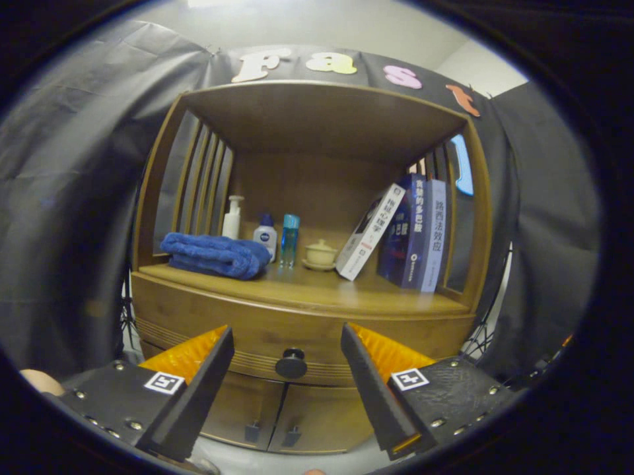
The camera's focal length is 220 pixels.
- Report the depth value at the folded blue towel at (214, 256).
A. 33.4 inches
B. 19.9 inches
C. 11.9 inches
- C
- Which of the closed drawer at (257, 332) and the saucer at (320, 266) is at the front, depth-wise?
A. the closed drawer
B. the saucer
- A
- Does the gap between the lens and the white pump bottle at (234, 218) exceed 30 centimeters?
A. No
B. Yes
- B
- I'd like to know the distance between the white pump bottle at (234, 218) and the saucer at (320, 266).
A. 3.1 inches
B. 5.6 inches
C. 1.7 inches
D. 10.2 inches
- D
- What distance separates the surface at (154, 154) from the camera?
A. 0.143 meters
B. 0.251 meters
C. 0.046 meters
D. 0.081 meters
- B
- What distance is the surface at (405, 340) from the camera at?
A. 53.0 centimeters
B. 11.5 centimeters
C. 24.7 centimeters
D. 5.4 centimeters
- C
